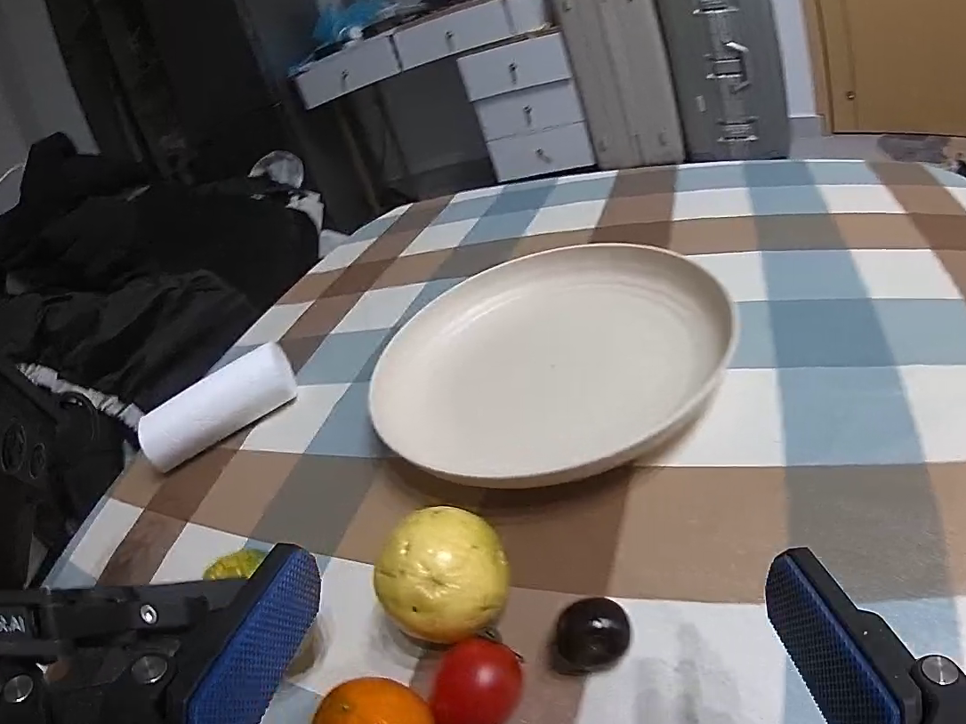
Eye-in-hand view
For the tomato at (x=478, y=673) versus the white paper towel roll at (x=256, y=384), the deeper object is the white paper towel roll.
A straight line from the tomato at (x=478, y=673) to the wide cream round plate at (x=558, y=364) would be 195 mm long.
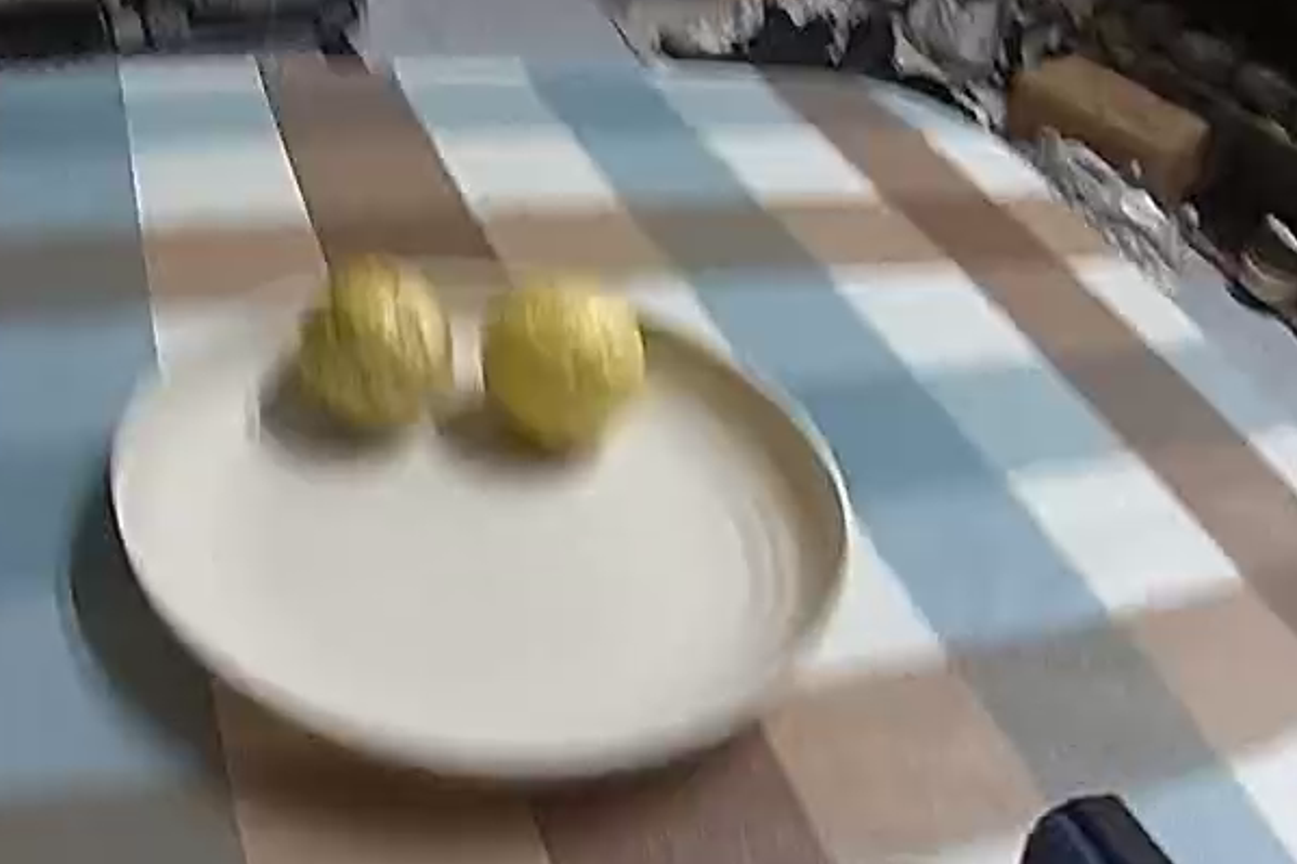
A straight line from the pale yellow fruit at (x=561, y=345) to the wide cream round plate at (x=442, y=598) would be 95 mm long.
